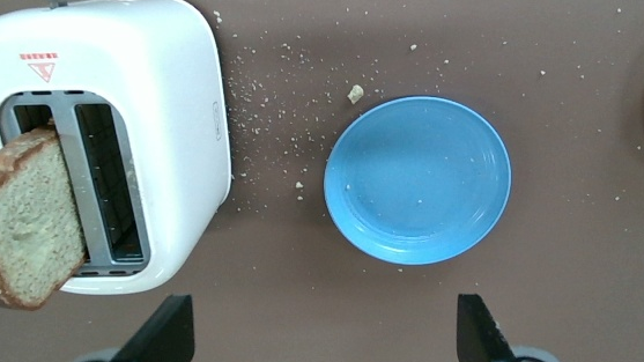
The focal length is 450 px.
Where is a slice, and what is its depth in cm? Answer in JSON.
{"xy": [34, 248], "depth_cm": 29.6}
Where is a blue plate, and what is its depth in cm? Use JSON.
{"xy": [416, 184], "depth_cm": 49.4}
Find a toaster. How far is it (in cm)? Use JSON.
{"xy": [118, 66], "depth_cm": 29.2}
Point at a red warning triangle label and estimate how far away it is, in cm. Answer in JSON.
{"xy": [44, 68], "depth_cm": 28.9}
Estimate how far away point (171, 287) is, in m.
0.546
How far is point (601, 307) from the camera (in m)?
0.562
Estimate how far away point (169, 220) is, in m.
0.337
